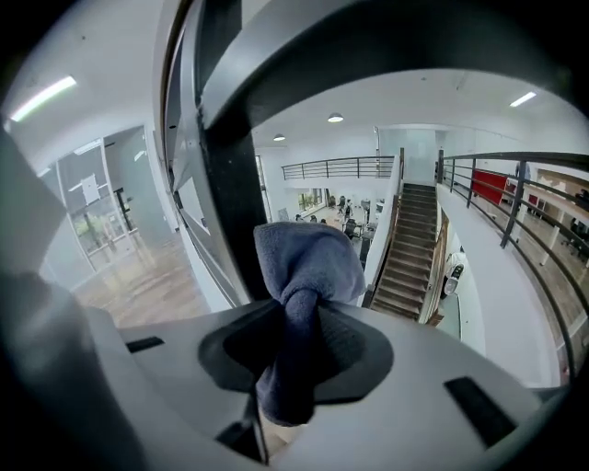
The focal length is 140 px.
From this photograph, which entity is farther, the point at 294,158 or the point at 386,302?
the point at 294,158

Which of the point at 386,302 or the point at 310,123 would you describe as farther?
the point at 310,123

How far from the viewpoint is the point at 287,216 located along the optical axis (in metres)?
9.307

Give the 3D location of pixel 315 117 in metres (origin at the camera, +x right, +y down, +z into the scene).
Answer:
(0.833, -4.913, 4.922)

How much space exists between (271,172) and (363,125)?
5423mm

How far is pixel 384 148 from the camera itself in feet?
17.364

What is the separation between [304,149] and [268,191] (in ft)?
10.341

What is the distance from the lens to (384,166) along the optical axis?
180.76 inches

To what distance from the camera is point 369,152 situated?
16.137 ft

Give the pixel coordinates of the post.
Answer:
(231, 212)

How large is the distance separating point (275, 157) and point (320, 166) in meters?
2.974

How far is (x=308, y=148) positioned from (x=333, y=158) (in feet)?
5.063

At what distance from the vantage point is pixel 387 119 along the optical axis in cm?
375.6

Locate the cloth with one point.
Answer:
[308, 268]

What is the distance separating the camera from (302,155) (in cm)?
701.0

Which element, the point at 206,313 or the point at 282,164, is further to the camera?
the point at 282,164

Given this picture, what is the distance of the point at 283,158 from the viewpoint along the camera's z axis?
792.2 centimetres

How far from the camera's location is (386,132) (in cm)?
493.2

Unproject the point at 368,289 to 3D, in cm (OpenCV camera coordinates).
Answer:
(140.7, 111.0, 239.4)
